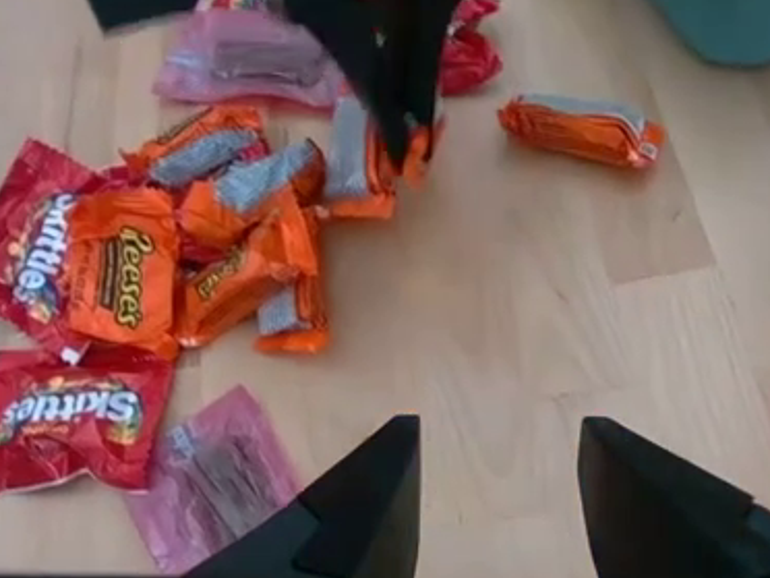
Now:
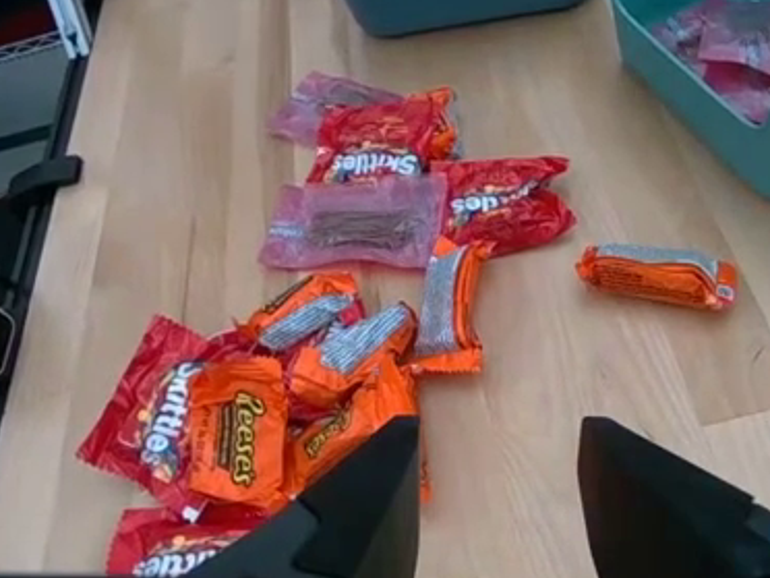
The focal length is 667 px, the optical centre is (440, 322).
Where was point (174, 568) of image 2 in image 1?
[51, 411]
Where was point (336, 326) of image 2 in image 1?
[236, 164]
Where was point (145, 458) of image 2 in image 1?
[19, 296]
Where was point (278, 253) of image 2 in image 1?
[175, 83]
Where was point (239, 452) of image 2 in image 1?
[124, 292]
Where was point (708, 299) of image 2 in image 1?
[631, 155]
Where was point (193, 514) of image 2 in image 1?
[74, 356]
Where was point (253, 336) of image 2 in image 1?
[144, 170]
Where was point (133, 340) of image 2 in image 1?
[3, 166]
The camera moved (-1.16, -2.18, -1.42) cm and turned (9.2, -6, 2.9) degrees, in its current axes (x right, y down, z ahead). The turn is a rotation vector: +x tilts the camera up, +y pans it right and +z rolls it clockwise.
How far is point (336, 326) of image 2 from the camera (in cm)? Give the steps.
In image 1: (236, 164)
Lens distortion: small
With the camera's turn undone = (236, 164) rotated by (-9.2, 6, -2.9) degrees = (309, 285)
Shift in y = 285 - 326 = -41 px
Pixels from centre = 285 - 322 = -37 px
Depth = (focal length × move down - pixels from centre × move ahead) / shift = (667 × (-2.18) - (-37) × (-1.42)) / (-41) = (-1454.06 - 52.54) / (-41) = -1506.6 / (-41) = 36.7 cm
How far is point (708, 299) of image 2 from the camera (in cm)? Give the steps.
In image 1: (631, 155)
Lens distortion: small
With the camera's turn undone = (631, 155) rotated by (-9.2, 6, -2.9) degrees = (696, 250)
Shift in y = 250 - 299 = -49 px
Pixels from centre = 250 - 322 = -72 px
Depth = (focal length × move down - pixels from centre × move ahead) / shift = (667 × (-2.18) - (-72) × (-1.42)) / (-49) = (-1454.06 - 102.24) / (-49) = -1556.3 / (-49) = 31.8 cm
